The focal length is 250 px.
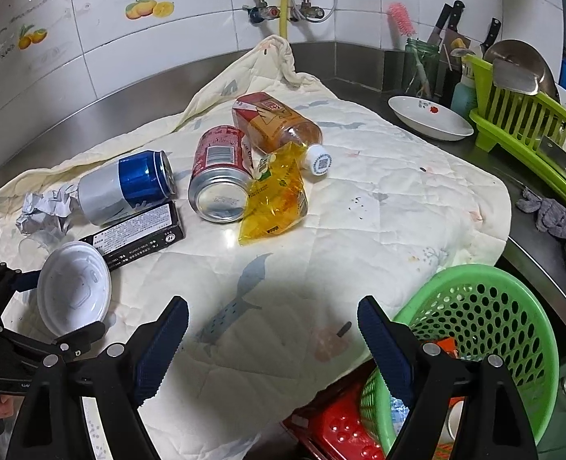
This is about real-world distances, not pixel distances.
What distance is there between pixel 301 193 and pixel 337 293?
9.0 cm

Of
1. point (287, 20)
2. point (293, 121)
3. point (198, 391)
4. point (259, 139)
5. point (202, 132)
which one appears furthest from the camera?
point (287, 20)

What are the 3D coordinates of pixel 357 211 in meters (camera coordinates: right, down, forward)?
(0.075, -0.019, 0.246)

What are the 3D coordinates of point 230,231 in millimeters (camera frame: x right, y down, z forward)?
(-50, 2, 237)

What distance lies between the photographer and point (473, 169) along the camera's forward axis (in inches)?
10.93

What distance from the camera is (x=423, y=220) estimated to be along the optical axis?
0.231m

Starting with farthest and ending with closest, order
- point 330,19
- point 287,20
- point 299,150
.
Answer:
point 330,19, point 287,20, point 299,150

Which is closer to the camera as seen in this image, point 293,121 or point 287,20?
point 293,121

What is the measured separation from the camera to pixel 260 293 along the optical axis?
0.632ft

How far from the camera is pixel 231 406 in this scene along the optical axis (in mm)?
135

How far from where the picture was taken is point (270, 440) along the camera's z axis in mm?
631

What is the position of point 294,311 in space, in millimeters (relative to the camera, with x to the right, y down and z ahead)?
(9, 60, 181)

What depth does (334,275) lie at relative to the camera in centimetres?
20.0

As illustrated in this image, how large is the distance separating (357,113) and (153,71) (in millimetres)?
412

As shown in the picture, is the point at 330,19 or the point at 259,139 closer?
the point at 259,139

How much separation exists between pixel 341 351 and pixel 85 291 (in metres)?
0.234

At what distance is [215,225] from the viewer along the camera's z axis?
24.3 centimetres

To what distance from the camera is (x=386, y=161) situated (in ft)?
1.001

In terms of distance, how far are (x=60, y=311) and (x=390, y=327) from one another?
0.272 metres

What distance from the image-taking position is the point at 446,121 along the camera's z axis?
0.418 meters

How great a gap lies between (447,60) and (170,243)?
0.752 m

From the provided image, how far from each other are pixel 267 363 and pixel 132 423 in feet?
0.417

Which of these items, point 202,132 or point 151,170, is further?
point 202,132
